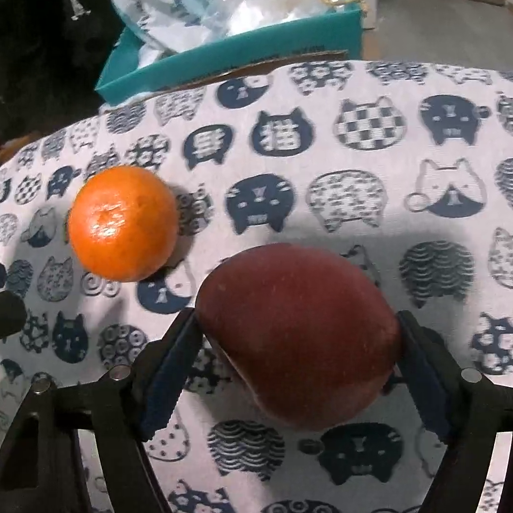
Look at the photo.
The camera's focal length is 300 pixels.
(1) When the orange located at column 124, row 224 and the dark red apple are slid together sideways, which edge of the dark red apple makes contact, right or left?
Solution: left
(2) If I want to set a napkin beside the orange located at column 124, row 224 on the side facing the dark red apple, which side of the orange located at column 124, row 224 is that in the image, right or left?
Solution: right
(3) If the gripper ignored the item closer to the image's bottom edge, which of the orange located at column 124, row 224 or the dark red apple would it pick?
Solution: the orange
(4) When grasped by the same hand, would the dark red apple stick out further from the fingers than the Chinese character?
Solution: yes
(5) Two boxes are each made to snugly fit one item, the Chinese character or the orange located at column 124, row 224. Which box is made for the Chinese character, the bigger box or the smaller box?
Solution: the smaller box
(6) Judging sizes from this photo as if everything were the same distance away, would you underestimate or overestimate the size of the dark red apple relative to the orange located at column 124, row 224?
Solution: overestimate
